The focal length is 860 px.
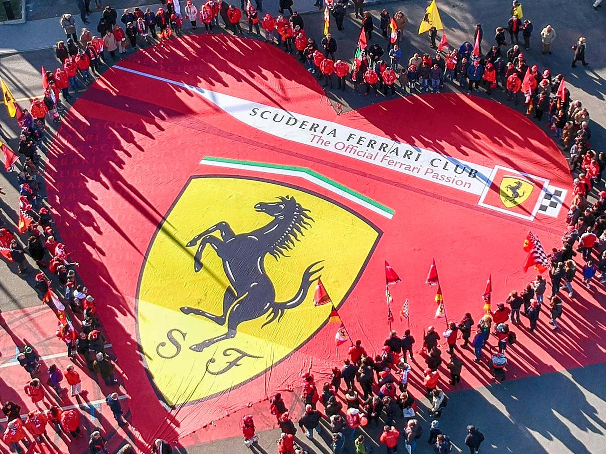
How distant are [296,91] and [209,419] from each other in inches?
575

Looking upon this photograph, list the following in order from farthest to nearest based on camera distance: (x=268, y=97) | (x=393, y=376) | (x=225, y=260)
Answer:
1. (x=268, y=97)
2. (x=225, y=260)
3. (x=393, y=376)

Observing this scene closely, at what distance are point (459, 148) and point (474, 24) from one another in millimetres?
8333

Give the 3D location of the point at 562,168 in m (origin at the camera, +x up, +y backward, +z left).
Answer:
(2.07, -30.28, -9.16)

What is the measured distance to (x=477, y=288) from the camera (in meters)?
26.9

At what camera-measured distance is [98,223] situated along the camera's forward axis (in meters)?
29.9

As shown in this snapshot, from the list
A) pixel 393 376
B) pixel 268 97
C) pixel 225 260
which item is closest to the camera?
pixel 393 376

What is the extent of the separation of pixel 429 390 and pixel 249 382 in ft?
17.1

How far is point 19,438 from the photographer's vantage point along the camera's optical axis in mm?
23734

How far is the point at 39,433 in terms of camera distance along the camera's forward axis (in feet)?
79.2

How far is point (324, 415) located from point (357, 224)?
7.36 metres

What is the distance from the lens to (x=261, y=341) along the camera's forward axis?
2609 centimetres

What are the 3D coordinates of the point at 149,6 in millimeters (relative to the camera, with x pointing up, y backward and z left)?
(10063, -39398, 7005)

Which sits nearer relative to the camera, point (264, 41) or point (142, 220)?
point (142, 220)

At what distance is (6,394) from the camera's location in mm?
25621

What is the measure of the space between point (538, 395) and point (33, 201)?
18.0m

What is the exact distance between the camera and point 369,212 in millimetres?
29335

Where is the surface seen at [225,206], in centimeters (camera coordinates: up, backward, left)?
(72, -2994, 268)

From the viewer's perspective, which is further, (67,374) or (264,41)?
(264,41)

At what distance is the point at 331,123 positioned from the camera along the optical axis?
3258cm

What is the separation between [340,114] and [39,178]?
11401 millimetres

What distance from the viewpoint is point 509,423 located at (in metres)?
23.6
